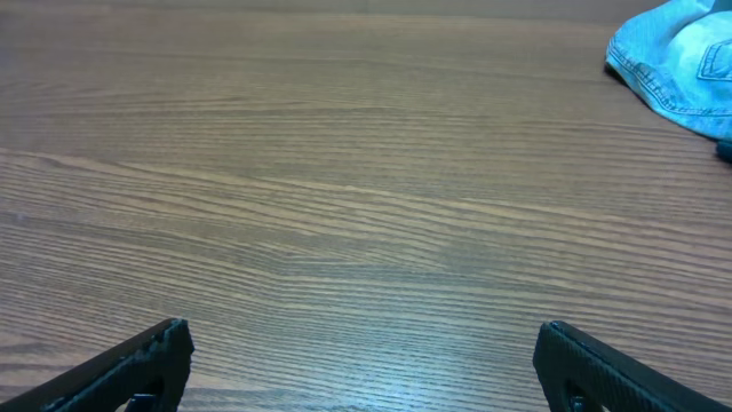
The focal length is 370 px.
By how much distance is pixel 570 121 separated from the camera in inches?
14.36

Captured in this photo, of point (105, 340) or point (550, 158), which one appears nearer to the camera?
point (105, 340)

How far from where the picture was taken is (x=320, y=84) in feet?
1.403

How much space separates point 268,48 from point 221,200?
0.907 feet

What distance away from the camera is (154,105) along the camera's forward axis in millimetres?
409

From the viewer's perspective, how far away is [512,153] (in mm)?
335

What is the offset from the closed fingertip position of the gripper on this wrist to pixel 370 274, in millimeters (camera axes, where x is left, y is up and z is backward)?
(-5, -13, -161)

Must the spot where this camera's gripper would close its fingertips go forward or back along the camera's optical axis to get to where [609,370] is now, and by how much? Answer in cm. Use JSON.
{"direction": "back", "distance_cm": 2.7}

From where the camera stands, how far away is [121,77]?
455 mm

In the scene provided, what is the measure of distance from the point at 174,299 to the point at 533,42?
50.2 cm

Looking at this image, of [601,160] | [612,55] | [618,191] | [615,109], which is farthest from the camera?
[612,55]

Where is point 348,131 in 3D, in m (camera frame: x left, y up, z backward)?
(0.014, 0.072, -0.365)

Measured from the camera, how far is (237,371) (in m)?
0.215

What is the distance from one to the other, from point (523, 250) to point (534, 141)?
13.1 cm

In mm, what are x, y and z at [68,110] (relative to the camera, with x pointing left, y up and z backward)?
(328, 104, -408)

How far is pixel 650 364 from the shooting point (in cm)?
21.0

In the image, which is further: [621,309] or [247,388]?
[621,309]

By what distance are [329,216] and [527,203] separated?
0.157 m

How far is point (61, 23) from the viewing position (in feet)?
1.893

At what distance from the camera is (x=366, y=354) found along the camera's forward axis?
0.720ft

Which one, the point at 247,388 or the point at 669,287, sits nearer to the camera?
the point at 247,388

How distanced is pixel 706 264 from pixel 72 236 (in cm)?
46.3

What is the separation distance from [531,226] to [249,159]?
0.807ft

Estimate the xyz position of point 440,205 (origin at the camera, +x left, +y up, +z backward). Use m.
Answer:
(-0.062, -0.001, -0.297)

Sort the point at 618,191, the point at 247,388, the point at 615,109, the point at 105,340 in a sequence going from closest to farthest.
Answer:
the point at 247,388 < the point at 105,340 < the point at 618,191 < the point at 615,109

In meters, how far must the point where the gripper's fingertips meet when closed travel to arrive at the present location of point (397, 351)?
0.137

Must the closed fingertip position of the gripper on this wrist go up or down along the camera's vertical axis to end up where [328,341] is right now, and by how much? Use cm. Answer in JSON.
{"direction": "down", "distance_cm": 4.9}
